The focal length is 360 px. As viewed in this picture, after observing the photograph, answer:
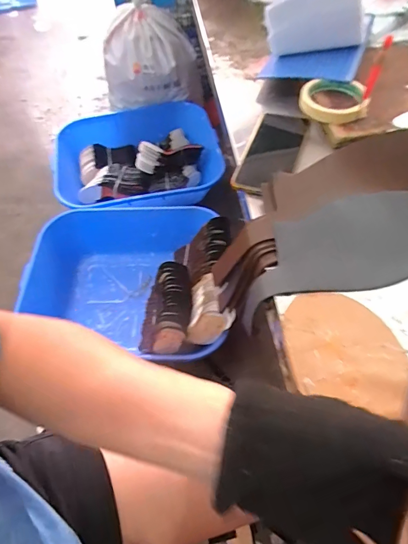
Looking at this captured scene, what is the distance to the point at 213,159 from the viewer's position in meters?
1.386

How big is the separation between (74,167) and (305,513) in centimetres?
154.9

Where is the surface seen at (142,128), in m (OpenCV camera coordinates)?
(-0.266, -0.624, 1.589)

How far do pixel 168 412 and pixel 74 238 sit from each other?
3.684 feet

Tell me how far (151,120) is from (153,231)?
61.4cm

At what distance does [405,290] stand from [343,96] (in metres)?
0.315

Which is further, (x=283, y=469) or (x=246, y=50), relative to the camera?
(x=246, y=50)

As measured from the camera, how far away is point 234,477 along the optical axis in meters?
0.183

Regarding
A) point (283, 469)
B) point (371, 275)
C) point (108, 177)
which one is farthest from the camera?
point (108, 177)

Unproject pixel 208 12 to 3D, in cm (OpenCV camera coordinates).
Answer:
(0.9, -56.3, 79.3)

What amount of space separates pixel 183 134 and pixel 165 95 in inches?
6.87

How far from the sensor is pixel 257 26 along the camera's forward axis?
0.692 metres

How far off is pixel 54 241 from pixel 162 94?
2.439 ft

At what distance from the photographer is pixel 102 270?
1.296 meters

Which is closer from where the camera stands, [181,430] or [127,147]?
[181,430]

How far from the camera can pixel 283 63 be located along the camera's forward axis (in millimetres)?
624

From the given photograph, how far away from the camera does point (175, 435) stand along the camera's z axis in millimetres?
211

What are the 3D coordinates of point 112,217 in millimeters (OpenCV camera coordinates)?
(-308, -184, 1225)

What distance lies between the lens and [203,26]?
2.460ft

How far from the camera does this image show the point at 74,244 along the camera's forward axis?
1248 mm

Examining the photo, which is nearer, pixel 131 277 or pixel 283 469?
pixel 283 469

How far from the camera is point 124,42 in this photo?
136.1 centimetres

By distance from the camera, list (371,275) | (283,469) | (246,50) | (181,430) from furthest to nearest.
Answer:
(246,50) → (371,275) → (181,430) → (283,469)
